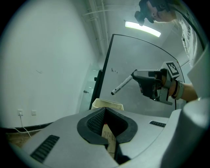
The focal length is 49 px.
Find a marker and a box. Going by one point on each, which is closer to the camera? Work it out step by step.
Marker: at (122, 85), depth ≈ 18.9 cm
Box: at (110, 105), depth ≈ 20.9 cm
Comparison: 18.9 < 20.9
Closer to the camera: marker
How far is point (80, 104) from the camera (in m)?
1.681
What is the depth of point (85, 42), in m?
1.368
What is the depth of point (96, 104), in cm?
21.6
